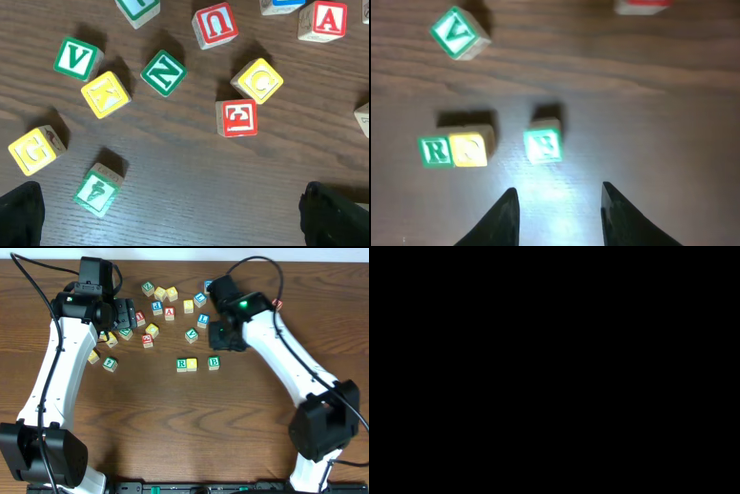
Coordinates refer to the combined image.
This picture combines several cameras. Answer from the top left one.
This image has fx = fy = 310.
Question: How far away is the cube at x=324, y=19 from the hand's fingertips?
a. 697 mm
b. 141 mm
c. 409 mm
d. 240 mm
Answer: d

